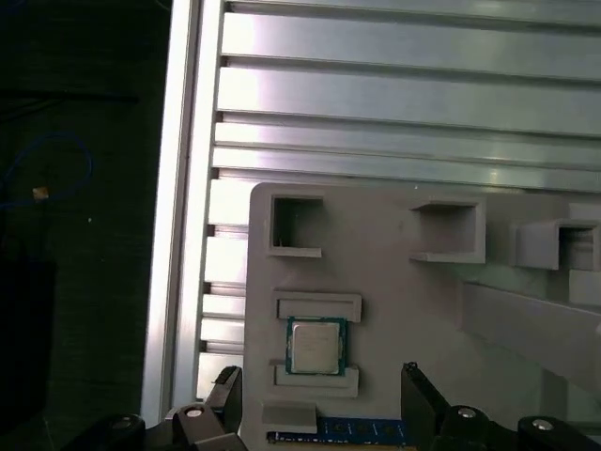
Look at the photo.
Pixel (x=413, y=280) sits 9.8 inches from the camera.
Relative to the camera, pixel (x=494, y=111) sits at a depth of 10.2 inches.
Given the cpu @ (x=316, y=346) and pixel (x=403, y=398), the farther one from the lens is the cpu @ (x=316, y=346).
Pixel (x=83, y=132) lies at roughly 43.8 inches from the camera.
